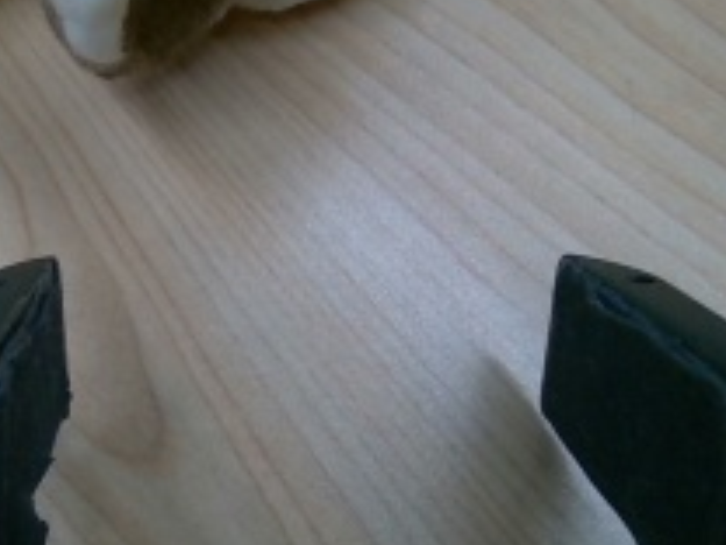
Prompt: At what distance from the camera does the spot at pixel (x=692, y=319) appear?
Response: I'd say 7.9 centimeters.

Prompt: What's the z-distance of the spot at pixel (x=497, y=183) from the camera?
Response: It's 13.0 centimeters away.

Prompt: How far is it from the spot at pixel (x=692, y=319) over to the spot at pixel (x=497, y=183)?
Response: The distance is about 5.5 centimeters.

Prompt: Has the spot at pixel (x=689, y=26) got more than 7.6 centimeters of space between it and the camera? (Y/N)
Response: Y

